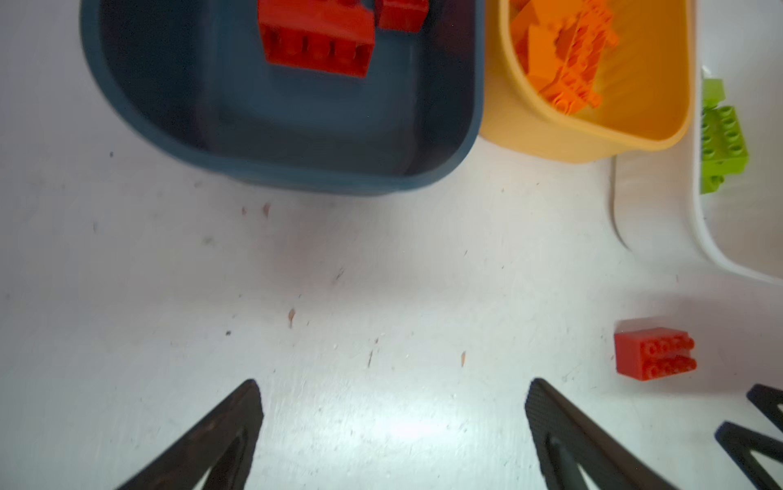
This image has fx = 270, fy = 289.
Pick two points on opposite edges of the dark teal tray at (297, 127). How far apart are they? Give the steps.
True size ≈ 15.5 cm
Opposite edges: (107, 97), (482, 97)
Apparent size = 482 - 107 = 375 px
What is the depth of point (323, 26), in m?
0.158
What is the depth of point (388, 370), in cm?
18.3
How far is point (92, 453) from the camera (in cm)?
13.9
